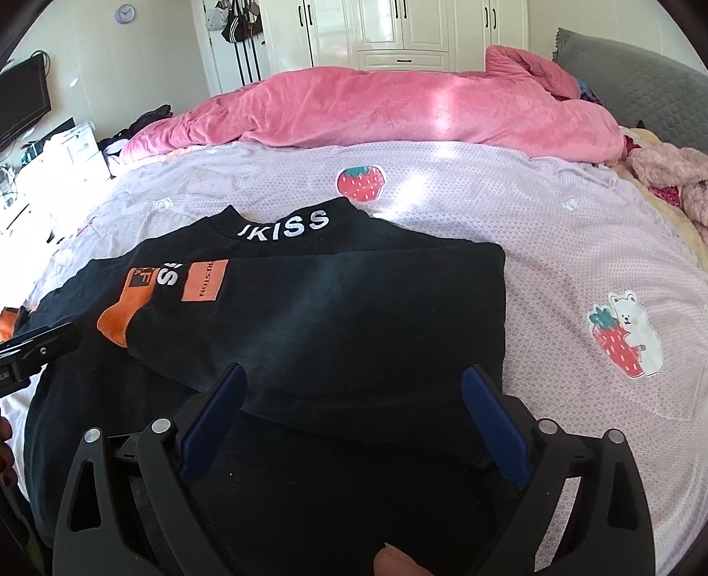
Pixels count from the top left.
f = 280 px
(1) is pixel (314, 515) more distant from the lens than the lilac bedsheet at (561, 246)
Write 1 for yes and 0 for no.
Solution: 0
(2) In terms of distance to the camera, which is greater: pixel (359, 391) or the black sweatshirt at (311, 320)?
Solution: black sweatshirt at (311, 320)
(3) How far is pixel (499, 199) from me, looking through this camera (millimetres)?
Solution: 272
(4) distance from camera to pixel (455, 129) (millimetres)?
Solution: 354
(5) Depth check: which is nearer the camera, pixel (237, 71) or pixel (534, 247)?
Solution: pixel (534, 247)
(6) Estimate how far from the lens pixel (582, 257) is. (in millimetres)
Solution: 210
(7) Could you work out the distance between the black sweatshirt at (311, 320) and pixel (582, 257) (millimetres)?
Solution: 264
